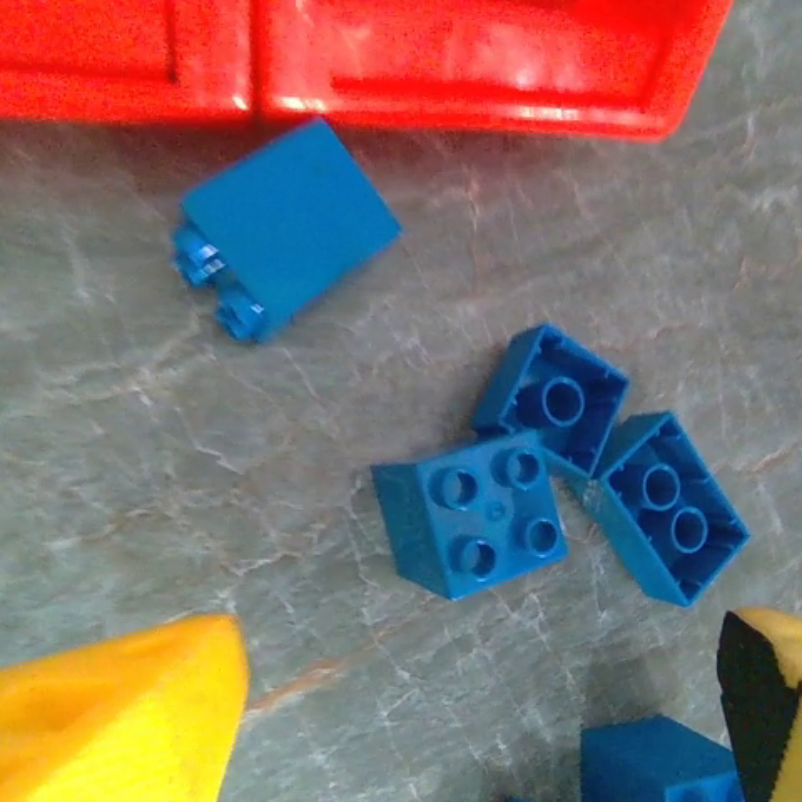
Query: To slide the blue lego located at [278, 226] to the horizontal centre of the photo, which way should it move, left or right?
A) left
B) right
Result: B)
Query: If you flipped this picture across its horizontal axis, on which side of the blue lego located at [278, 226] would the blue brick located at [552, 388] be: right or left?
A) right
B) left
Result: A)
